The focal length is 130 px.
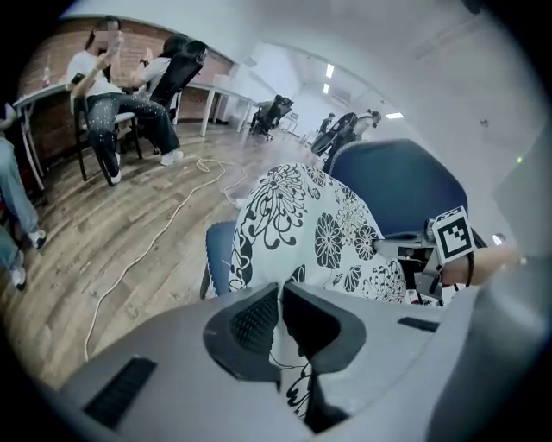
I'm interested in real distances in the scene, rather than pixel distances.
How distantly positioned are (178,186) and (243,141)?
1890 millimetres

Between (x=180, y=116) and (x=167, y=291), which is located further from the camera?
(x=180, y=116)

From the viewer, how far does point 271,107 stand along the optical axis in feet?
7.869

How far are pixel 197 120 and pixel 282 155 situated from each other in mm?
1988

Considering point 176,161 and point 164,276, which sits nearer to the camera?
point 164,276

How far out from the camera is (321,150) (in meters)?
1.920

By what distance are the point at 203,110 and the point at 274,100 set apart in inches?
60.90

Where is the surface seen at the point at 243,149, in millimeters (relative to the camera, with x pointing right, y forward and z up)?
(-531, 1885, 1129)

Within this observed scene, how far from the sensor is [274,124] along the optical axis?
2.807 m

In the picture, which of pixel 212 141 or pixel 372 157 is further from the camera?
pixel 212 141

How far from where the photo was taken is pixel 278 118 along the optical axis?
8.804 feet

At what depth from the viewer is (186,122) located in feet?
6.149

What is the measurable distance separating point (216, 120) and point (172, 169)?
8.613ft

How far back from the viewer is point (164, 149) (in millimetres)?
816

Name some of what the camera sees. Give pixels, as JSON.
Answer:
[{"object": "flowered cushion", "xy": [319, 232]}]

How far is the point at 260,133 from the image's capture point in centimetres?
320.2

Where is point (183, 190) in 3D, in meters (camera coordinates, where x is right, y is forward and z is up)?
(-0.695, 0.832, 0.226)

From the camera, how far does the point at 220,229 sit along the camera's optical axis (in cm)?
24.8
